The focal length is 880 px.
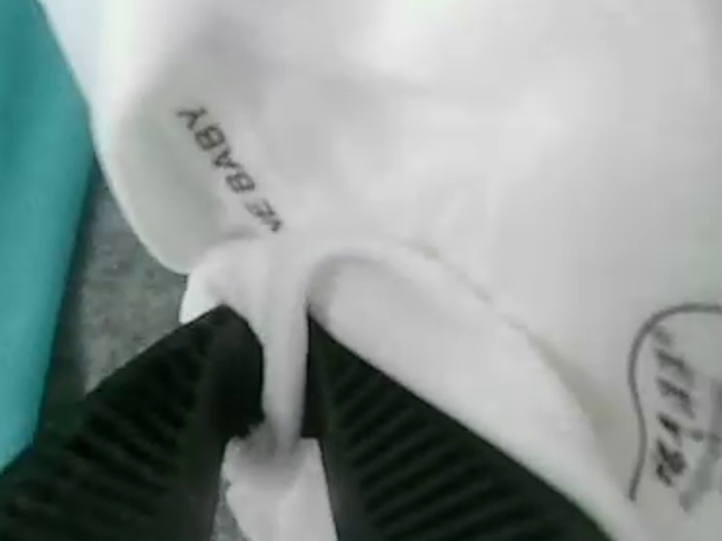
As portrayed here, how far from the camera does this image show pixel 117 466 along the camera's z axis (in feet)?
0.315

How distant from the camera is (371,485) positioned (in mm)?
97

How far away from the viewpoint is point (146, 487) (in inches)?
3.69

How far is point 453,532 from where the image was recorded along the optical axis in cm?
9.1

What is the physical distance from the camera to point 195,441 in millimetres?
101

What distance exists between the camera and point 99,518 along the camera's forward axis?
0.090 m

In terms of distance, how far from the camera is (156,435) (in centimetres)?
10.0

